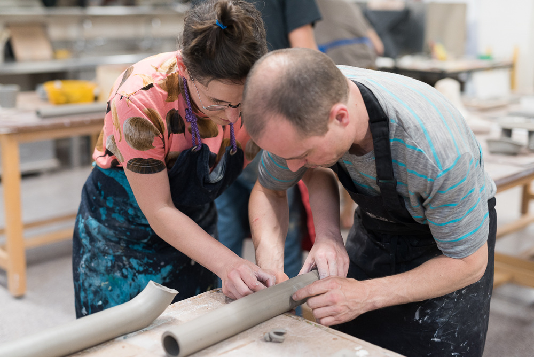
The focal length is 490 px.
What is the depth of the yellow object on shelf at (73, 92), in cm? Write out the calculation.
Edges: (44, 89), (96, 85)
Actual size ~ 28.9 cm
Size in pixels = sqrt((96 - 44)**2 + (89 - 85)**2) = 52 px
Depth = focal length * actual size / size in pixels = 490 * 28.9 / 52 = 272.3 cm
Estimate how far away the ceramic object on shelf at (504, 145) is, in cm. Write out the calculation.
Edges: (486, 143), (522, 147)
Actual size ~ 15.4 cm
Size in pixels = sqrt((522 - 486)**2 + (147 - 143)**2) = 36 px
Depth = focal length * actual size / size in pixels = 490 * 15.4 / 36 = 209.6 cm
